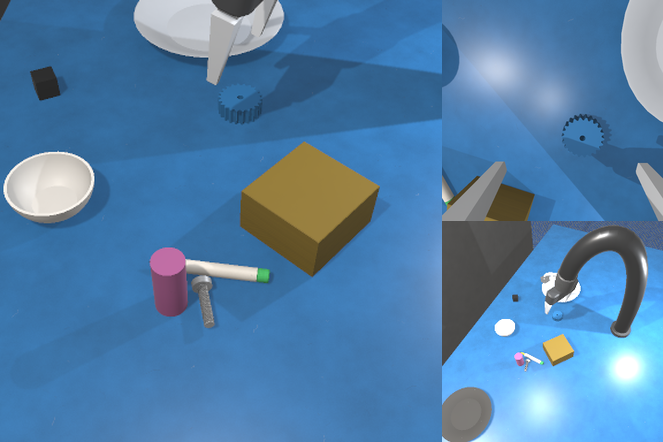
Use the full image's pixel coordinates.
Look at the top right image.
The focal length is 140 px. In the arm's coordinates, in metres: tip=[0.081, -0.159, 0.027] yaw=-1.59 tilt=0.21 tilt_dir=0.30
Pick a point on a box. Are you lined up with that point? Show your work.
Box: pixel (504, 205)
Going straight down, the gripper lands at: (573, 135)
Offset right in the image ≈ -0.093 m
Offset up in the image ≈ -0.100 m
Image right, in the arm's axes = (cos(yaw), sin(yaw)) = (cos(-1.59), sin(-1.59)) = (-0.019, -1.000)
Image up, in the arm's axes = (-sin(yaw), cos(yaw)) = (1.000, -0.019)
Move = offset right · image right + offset up · image up = -0.093 · (-0.019, -1.000) + (-0.100) · (1.000, -0.019) = (-0.098, 0.095) m
Goal = tip + move = (0.081, -0.159) + (-0.098, 0.095) = (-0.017, -0.064) m
Length of the move = √((-0.098)² + 0.095²) = 0.136 m
Lined up (within 0.02 m)? 0.136 ≥ 0.02, so no
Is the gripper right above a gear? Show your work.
Gear: pixel (584, 129)
Going straight down, the gripper lands at: (573, 135)
Offset right in the image ≈ 0.014 m
Offset up in the image ≈ 0.008 m
Image right, in the arm's axes = (cos(yaw), sin(yaw)) = (cos(-1.59), sin(-1.59)) = (-0.019, -1.000)
Image up, in the arm's axes = (-sin(yaw), cos(yaw)) = (1.000, -0.019)
Move = offset right · image right + offset up · image up = 0.014 · (-0.019, -1.000) + 0.008 · (1.000, -0.019) = (0.008, -0.014) m
Goal = tip + move = (0.081, -0.159) + (0.008, -0.014) = (0.089, -0.173) m
Length of the move = √(0.008² + (-0.014)²) = 0.016 m
Lined up (within 0.02 m)? 0.016 < 0.02, so yes
